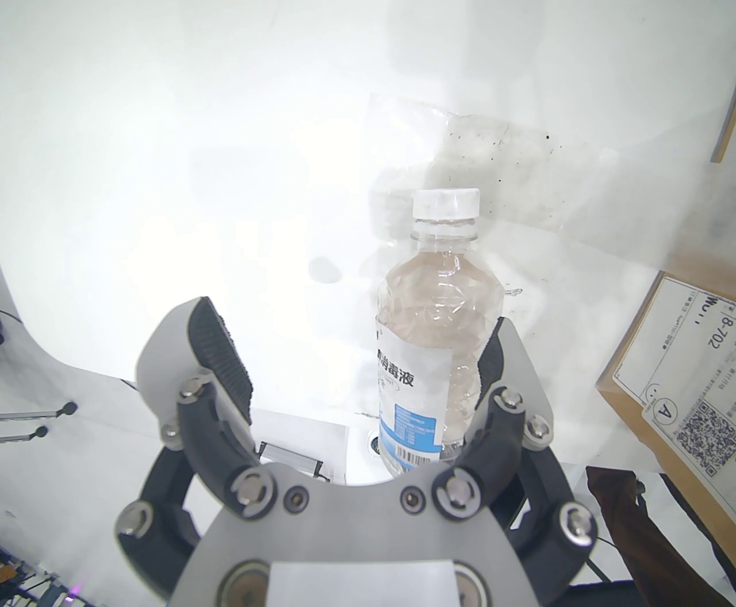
**Question:** Length of the straight line joining the bottle at (440, 302) and the white cap at (461, 203), in millimeters? Tell me briefly.
**Answer:** Straight line: 42mm.

**Question:** Give an estimate of the overall length of the white cap. (Unit: millimeters) Tell me briefly.
**Answer:** Best guess, 28mm.

**Question:** Do you know how wide the white cap is, in millimeters? Tell me briefly.
**Answer:** About 13mm.

